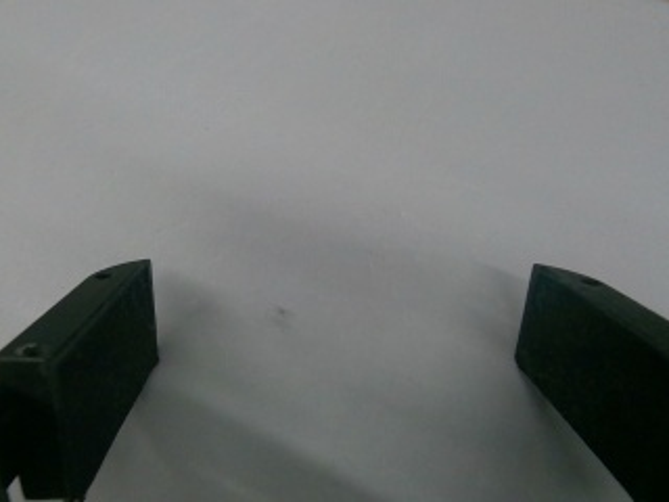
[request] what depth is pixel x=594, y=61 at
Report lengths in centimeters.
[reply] 16.0 cm
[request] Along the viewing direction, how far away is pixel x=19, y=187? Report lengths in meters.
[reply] 0.116 m
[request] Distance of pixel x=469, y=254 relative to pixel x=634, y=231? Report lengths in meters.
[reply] 0.046 m
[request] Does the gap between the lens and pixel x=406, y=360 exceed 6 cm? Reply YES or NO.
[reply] YES
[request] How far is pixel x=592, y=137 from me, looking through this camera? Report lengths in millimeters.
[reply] 142 mm
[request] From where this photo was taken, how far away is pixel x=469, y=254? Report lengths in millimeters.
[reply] 118 mm
